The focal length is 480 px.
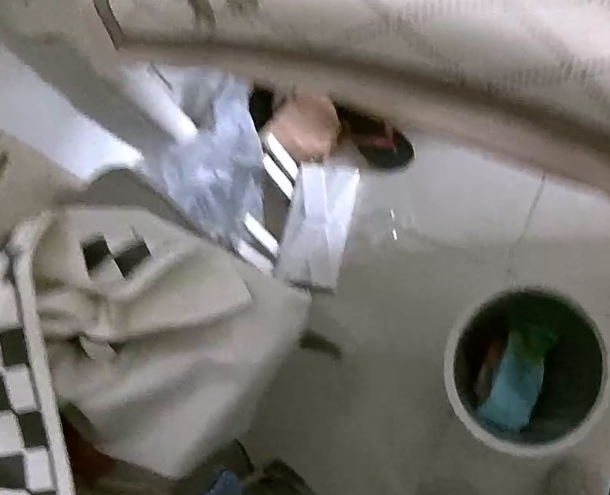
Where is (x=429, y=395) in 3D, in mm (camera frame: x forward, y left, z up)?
(817, -225, -271)

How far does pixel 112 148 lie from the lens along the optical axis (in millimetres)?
792

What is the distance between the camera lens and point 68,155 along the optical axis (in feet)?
2.300

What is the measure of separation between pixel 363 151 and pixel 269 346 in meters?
0.605

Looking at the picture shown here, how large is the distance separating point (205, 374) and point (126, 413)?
10.7 cm

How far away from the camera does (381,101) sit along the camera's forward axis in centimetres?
28.8

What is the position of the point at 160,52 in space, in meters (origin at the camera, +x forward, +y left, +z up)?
(0.351, 0.123, 0.160)

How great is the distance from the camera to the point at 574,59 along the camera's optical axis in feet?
0.658

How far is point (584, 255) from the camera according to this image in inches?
31.69

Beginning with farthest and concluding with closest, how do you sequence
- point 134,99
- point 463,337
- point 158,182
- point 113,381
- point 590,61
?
point 158,182 → point 134,99 → point 463,337 → point 113,381 → point 590,61

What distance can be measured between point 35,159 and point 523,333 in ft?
2.644

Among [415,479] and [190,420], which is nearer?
[190,420]

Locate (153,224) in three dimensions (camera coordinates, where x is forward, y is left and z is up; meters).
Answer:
(0.535, 0.178, 0.031)

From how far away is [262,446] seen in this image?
88.1 cm

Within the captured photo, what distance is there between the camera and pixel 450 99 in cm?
25.3

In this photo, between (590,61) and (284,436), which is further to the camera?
(284,436)

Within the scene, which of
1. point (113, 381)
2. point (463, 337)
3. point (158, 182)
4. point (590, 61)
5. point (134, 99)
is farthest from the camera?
point (158, 182)

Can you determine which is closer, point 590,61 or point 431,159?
point 590,61

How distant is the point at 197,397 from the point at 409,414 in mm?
475

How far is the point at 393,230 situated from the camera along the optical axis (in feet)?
3.051

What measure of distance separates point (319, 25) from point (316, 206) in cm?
70.0

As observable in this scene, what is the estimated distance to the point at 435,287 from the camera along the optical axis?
87.3 cm

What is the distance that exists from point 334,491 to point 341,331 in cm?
31.2
